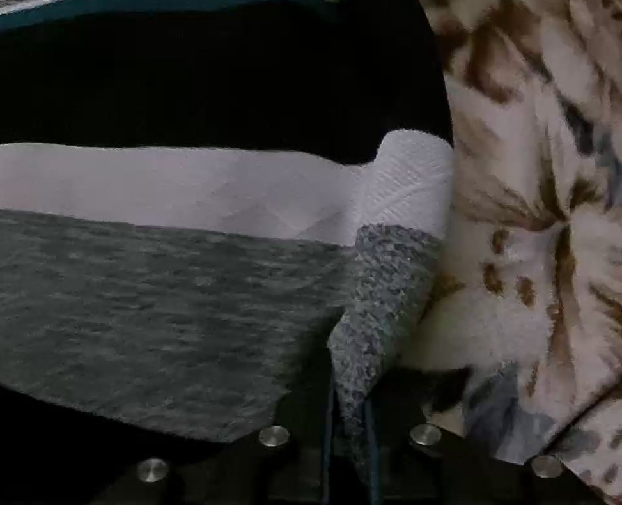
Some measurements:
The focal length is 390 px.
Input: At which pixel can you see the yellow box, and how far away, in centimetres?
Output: I can't find the yellow box in this picture.
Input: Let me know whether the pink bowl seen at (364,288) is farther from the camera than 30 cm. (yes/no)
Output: I can't answer that: there isn't a pink bowl in the photo.
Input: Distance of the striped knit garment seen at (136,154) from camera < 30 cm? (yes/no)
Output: Yes
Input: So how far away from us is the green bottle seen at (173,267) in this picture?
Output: This image doesn't seem to have a green bottle in it.
